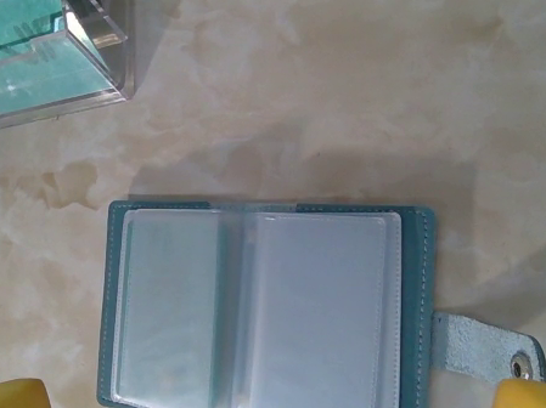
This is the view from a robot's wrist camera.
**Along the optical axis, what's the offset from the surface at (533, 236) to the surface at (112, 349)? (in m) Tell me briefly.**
0.054 metres more distance.

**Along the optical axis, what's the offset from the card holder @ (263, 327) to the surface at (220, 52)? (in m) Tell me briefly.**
0.036 metres more distance.

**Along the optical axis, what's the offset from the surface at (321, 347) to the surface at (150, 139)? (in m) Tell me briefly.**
0.055 metres more distance.

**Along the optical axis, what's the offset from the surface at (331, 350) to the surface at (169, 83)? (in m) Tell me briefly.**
0.057 metres more distance.

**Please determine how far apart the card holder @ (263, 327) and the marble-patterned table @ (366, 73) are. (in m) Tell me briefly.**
Straight line: 0.120 metres.

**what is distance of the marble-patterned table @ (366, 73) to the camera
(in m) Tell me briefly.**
0.212 metres or so.

